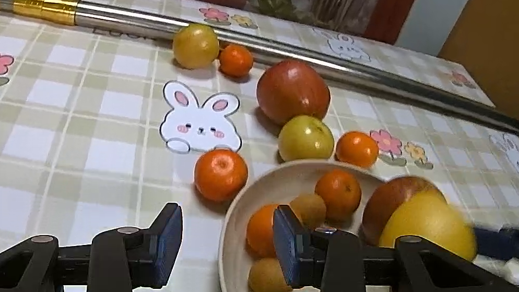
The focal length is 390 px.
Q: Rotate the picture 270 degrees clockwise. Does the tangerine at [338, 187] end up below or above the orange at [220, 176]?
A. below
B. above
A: B.
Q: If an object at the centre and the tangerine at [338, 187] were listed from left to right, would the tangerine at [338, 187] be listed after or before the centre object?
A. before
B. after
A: B.
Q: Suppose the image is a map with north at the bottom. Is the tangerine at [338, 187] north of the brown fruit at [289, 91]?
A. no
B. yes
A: B.
